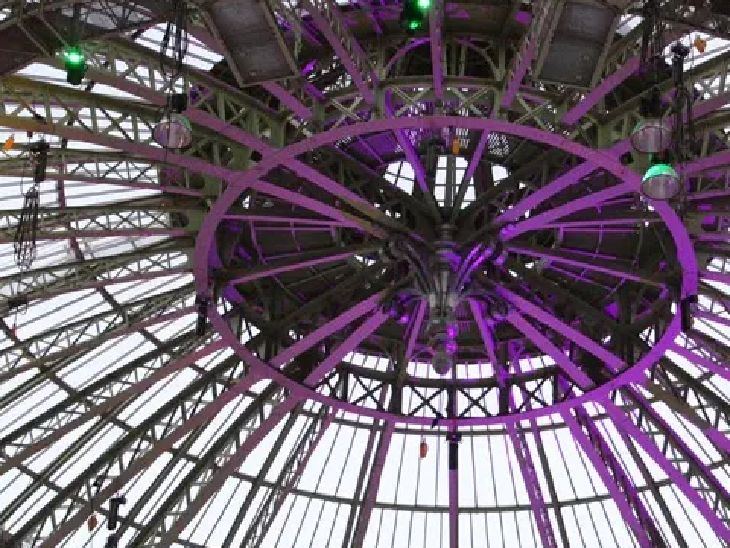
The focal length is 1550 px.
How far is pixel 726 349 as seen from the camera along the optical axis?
1405 inches

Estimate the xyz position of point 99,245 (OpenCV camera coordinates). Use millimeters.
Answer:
(-5919, -619, 35248)

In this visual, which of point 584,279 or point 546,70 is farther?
point 584,279

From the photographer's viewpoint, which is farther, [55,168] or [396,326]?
[396,326]

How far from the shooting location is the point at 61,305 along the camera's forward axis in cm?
3718

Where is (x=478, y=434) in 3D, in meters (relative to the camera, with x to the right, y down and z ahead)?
(3.05, 4.32, 41.63)

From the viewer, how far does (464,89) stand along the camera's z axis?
92.5 feet

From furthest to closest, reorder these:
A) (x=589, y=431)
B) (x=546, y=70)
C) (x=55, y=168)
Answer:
(x=589, y=431) > (x=55, y=168) > (x=546, y=70)

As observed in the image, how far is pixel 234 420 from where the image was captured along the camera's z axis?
1534 inches

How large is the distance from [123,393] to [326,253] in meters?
5.89

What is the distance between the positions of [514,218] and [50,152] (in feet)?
29.1

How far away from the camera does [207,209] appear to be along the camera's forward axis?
31.4 metres

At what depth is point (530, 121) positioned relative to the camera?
89.2 feet

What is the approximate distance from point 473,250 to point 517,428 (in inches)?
335

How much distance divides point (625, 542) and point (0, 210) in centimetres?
2008

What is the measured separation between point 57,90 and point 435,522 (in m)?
19.4

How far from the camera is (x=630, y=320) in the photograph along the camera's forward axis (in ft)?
112

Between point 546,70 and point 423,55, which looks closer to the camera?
point 546,70

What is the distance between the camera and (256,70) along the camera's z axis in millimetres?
25402

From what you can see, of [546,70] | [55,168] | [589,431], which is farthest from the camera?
[589,431]

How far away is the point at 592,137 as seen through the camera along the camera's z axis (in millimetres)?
29391

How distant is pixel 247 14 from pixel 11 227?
29.3 ft

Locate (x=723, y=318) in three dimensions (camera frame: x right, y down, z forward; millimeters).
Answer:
(7547, 940, 32355)
